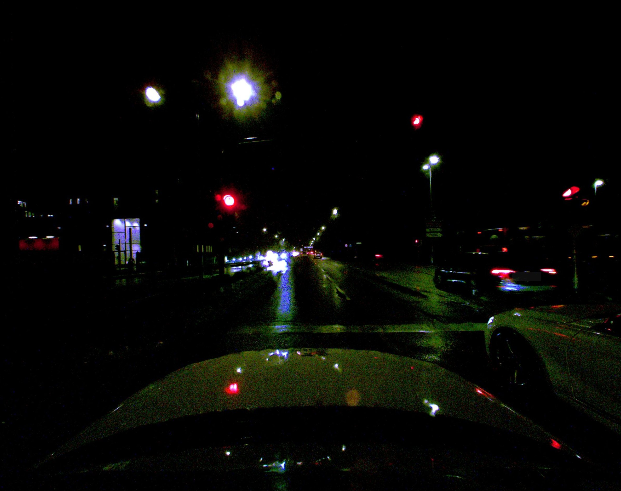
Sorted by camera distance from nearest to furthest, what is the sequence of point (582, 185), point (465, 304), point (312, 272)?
point (465, 304), point (312, 272), point (582, 185)

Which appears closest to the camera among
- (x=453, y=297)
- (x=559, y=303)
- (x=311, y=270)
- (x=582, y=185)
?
(x=559, y=303)

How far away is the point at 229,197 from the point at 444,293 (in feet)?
27.2

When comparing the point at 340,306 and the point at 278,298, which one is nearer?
the point at 340,306

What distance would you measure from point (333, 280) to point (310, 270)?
7.89 m

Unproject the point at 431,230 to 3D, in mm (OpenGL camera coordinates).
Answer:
(12244, 1509, -26014)

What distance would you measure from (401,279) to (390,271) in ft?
16.7

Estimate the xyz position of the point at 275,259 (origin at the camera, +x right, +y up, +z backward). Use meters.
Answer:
(-6.84, -2.66, -49.87)

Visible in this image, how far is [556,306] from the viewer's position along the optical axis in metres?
2.71

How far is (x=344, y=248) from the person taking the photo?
174 feet

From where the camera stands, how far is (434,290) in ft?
32.1

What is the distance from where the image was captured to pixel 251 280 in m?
12.0

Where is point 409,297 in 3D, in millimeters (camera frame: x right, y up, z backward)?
(3310, -1717, -8505)

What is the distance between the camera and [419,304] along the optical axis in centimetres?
737

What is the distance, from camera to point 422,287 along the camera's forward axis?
1064cm

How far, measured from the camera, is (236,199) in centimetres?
878

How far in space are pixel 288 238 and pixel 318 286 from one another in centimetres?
3132

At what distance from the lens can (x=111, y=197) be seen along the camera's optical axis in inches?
1652

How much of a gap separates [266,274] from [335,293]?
6.96 meters

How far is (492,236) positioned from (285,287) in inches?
721

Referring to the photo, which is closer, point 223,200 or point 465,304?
point 465,304

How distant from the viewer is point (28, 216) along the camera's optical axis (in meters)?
2.74

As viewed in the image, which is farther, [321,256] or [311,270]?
[321,256]
